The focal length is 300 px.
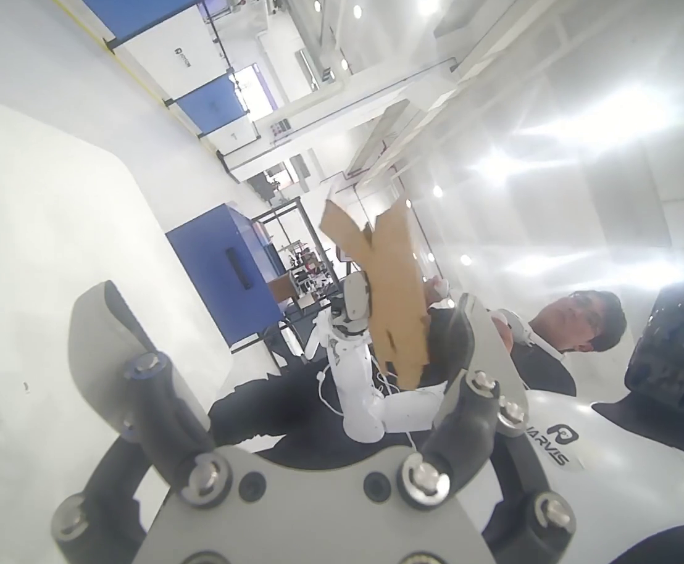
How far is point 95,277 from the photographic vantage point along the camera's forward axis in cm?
41.5

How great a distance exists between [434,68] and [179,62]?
14.921ft

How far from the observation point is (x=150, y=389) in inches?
2.75

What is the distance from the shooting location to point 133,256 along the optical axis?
0.542m

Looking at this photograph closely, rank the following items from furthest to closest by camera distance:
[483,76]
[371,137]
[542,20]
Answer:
[371,137] > [483,76] > [542,20]

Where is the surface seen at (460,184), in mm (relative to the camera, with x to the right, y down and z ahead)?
(2588, -2133, 6586)

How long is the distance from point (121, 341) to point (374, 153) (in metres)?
8.696

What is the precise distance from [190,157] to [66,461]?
4.716 meters

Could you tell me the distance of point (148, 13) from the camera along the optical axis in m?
2.725

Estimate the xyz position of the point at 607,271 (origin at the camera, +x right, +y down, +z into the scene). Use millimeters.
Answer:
(4114, -156, 4649)

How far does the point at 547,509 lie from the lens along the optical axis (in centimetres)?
6.9

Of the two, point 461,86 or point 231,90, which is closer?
point 231,90

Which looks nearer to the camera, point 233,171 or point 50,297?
point 50,297

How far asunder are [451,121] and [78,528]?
7.538 meters

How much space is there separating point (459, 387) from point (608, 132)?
573.5 cm

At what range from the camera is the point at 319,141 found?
6.334 meters

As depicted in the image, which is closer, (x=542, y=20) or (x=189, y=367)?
(x=189, y=367)

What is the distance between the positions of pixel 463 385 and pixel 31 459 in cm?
36.9

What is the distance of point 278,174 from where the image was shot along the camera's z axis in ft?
24.092

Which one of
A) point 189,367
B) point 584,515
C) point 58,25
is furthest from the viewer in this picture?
point 58,25

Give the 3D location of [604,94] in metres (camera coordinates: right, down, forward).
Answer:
(3.516, -2.510, 3.871)

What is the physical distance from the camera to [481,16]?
15.550 ft

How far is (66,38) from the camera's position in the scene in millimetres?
1998
